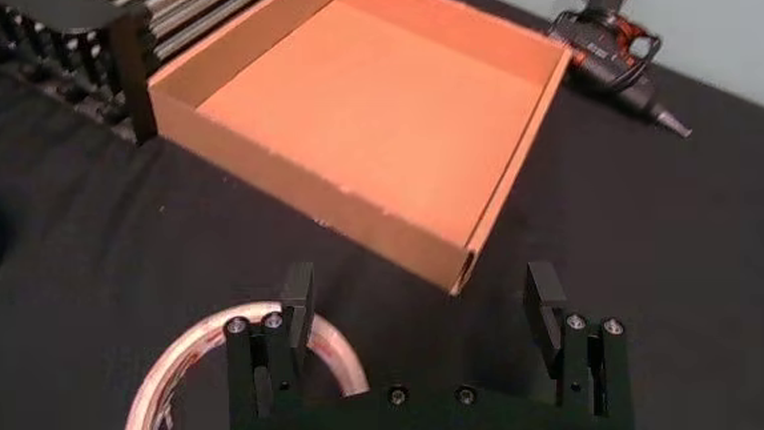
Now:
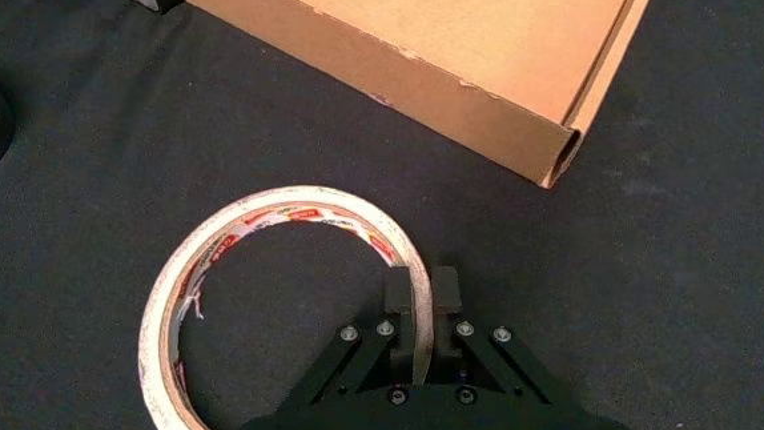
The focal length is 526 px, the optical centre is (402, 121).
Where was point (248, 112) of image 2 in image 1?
[211, 233]
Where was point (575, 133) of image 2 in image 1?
[471, 253]
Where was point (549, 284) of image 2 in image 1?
[454, 375]
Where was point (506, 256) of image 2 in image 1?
[421, 353]
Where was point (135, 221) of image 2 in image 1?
[111, 332]
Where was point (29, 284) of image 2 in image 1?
[15, 392]
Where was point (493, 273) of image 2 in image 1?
[410, 368]
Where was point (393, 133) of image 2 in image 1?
[332, 250]
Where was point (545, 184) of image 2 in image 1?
[453, 291]
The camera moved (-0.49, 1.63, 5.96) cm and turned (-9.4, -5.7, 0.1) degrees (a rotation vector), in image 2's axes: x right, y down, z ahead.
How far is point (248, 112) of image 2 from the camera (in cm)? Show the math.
In image 1: (211, 233)
Lens distortion: small
Without the rotation = (211, 233) rotated by (9.4, 5.7, -0.1) degrees = (272, 143)
Parallax in y = 143 - 112 = 31 px
Pixels from centre = 143 - 121 = 22 px
Depth = (focal length · move down - pixels from centre · move ahead) / parallax = (526 · 1.63 - 22 · 5.96) / 31 = (857.38 - 131.12) / 31 = 726.26 / 31 = 23.4 cm
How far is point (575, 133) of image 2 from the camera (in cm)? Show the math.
In image 1: (471, 253)
Lens distortion: small
Without the rotation = (471, 253) rotated by (9.4, 5.7, -0.1) degrees = (523, 165)
Parallax in x = 523 - 575 = -52 px
Pixels from centre = 523 - 402 = 121 px
Depth = (focal length · move right - pixels from centre · move ahead) / parallax = (526 · (-0.49) - 121 · 5.96) / (-52) = (-257.74 - 721.16) / (-52) = -978.9 / (-52) = 18.8 cm
